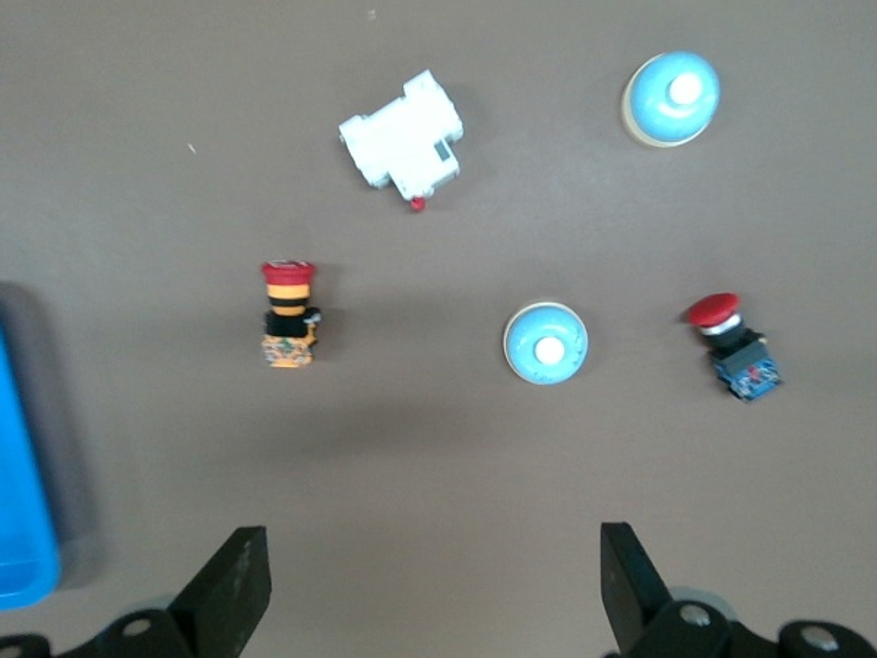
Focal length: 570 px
Which vertical line of a 3x3 composition grid lies closer to the glossy blue dome-shaped bell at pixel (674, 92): left or right?
right
If the photo is revealed on screen with a downward wipe, which of the red-capped pushbutton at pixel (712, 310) or the glossy blue dome-shaped bell shows up first?
the glossy blue dome-shaped bell
